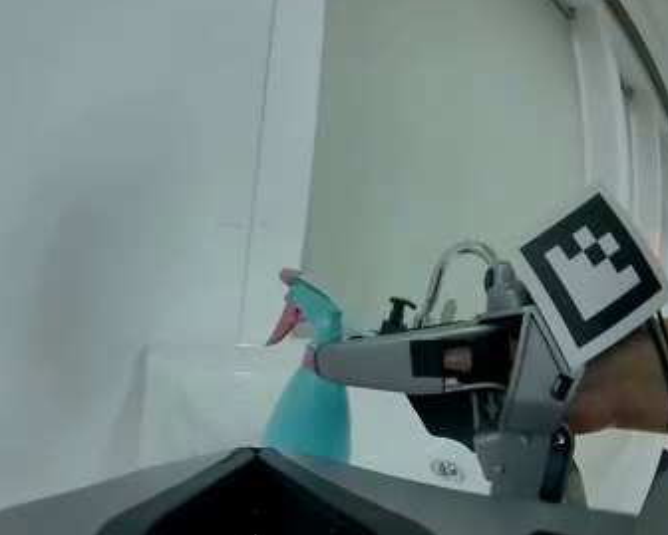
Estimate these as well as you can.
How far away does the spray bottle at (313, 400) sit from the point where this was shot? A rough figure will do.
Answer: The depth is 214 mm.
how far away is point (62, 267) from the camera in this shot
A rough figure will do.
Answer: 332 mm, roughly.
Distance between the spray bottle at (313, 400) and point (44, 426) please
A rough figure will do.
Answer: It's about 519 mm.
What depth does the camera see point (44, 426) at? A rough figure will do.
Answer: The camera is 319 mm from point (44, 426).
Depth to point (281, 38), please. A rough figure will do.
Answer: I'd say 465 mm.
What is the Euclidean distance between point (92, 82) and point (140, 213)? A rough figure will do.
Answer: Estimated: 229 mm.
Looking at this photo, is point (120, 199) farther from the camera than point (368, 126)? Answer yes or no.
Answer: No
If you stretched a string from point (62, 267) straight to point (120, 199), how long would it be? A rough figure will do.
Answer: Just about 140 mm.
